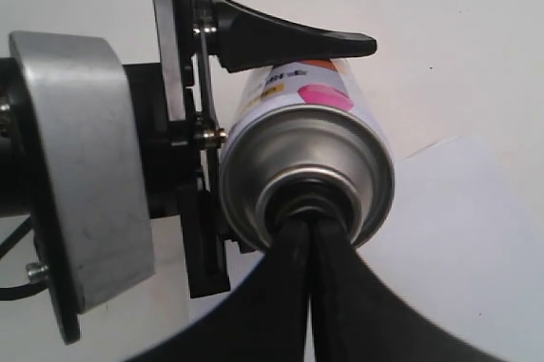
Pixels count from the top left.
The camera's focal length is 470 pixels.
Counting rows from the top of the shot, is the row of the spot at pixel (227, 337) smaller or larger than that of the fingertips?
larger
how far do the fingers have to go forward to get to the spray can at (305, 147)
0.036m
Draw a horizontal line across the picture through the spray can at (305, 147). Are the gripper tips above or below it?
below
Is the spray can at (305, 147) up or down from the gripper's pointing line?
up
